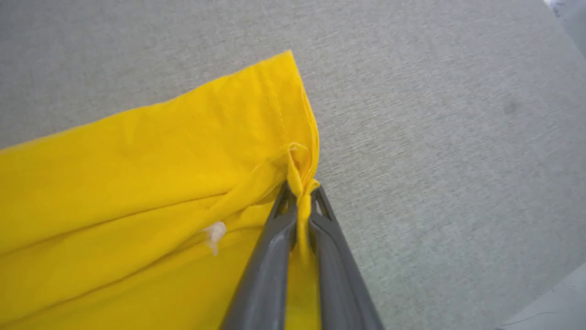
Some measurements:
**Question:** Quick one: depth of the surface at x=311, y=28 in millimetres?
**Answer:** about 139 millimeters

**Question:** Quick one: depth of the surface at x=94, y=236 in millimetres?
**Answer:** about 102 millimeters

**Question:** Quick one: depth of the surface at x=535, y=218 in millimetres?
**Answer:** about 127 millimeters

